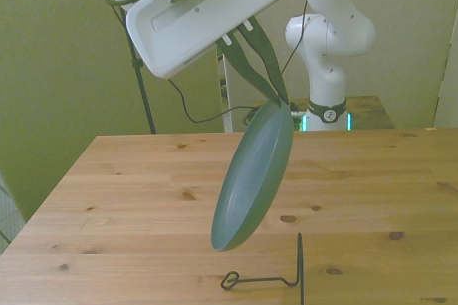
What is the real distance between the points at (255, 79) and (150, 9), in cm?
12.9
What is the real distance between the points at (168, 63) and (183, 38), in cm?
3.1
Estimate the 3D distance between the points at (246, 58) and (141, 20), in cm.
11.4
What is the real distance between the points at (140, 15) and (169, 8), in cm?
3.0
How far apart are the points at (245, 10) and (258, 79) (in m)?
0.073
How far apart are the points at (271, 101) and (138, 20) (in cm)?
16.1
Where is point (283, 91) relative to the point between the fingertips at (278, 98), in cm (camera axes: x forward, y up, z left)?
-1.1, 0.6, -0.5
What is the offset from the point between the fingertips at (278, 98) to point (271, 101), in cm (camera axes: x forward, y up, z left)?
-1.1, -0.5, 0.8
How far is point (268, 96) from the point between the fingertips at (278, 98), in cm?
1.6
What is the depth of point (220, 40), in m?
0.419
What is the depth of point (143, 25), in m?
0.403
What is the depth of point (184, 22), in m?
0.407
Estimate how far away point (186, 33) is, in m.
0.408
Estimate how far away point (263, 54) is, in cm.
42.4
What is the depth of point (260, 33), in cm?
42.1
